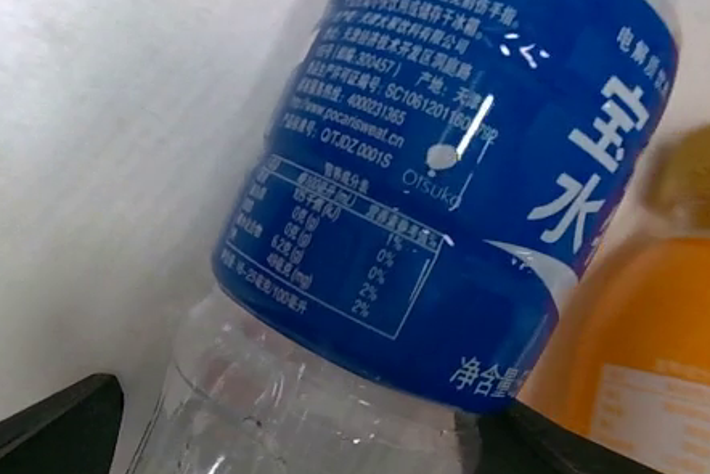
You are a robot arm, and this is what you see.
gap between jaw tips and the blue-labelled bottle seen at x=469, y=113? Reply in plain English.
The distance separating the blue-labelled bottle seen at x=469, y=113 from the fingertips is 7.9 cm.
